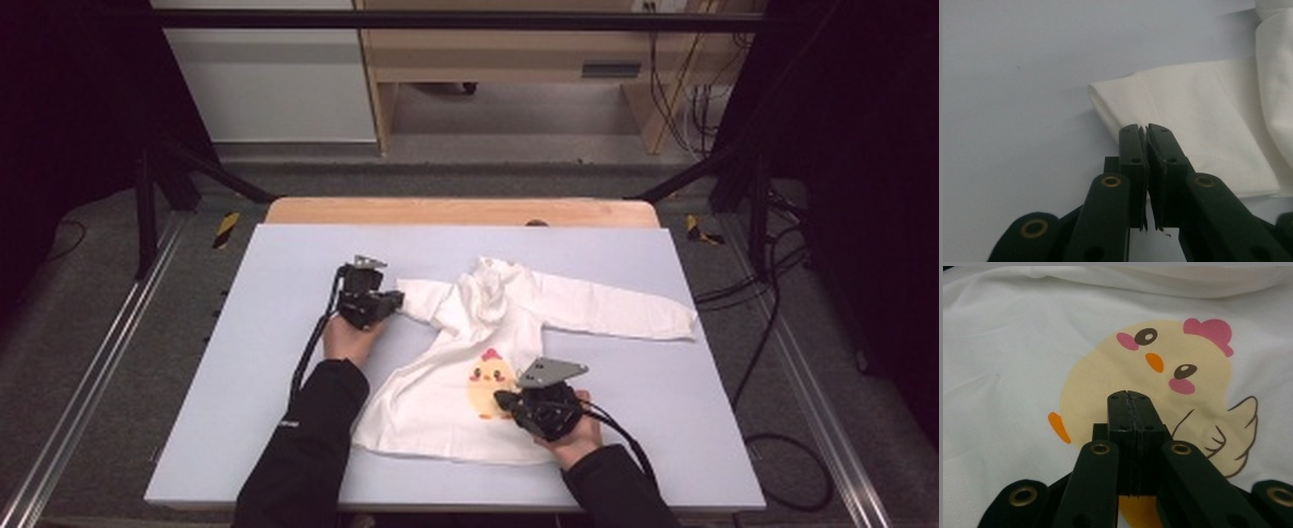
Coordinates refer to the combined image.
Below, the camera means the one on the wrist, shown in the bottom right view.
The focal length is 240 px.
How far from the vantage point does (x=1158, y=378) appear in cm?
12.5

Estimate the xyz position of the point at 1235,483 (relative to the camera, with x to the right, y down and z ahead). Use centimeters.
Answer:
(4.6, 3.4, 9.4)

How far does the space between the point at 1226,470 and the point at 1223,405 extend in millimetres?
31

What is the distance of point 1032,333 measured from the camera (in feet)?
0.477

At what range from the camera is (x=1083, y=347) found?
138 millimetres

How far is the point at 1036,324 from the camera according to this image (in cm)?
15.0

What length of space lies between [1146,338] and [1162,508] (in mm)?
95

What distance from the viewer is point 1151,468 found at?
3.04 inches

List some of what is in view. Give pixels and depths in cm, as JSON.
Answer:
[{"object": "yellow chick", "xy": [1159, 397], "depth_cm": 11.9}]

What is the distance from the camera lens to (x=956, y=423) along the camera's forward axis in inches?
4.37

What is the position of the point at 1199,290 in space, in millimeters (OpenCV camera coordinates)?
(49, -65, 146)

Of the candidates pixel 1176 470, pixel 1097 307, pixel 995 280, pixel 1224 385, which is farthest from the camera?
pixel 995 280

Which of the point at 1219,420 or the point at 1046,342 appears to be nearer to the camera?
the point at 1219,420

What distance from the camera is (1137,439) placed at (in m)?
0.077

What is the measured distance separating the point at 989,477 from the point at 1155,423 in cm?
7.4

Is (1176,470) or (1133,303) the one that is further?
(1133,303)

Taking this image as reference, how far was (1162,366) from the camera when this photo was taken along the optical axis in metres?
0.129
